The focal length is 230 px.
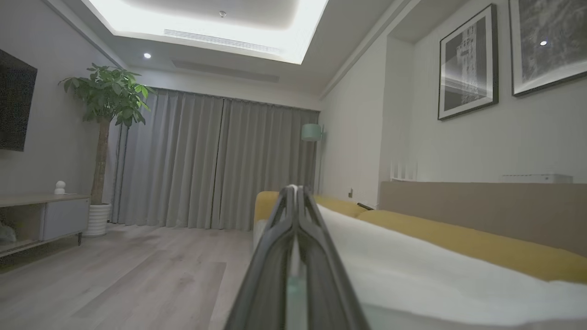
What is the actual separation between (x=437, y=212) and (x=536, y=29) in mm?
1035

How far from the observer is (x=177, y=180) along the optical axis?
3294 millimetres

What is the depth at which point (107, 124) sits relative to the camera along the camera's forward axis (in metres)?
2.56

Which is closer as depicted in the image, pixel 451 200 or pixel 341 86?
pixel 451 200

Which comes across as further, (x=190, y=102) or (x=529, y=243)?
(x=190, y=102)

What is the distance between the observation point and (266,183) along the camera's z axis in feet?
11.65

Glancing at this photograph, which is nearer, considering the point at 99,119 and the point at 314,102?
the point at 99,119

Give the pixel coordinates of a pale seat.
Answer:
(413, 271)

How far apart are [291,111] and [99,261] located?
3015mm

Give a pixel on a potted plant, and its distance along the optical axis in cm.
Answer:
(108,101), 242.0 cm

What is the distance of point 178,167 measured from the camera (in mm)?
3311

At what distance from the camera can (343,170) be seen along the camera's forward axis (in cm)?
256.1

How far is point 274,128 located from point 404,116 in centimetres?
213.6

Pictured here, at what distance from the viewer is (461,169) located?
1392 mm

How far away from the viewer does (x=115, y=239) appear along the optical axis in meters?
2.38

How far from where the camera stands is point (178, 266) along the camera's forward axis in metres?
1.86

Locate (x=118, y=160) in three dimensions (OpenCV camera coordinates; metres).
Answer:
(-2.493, -0.064, 3.144)

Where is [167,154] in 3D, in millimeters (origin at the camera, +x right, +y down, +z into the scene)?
(-1859, -152, 3294)

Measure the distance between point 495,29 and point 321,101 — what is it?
102.38 inches
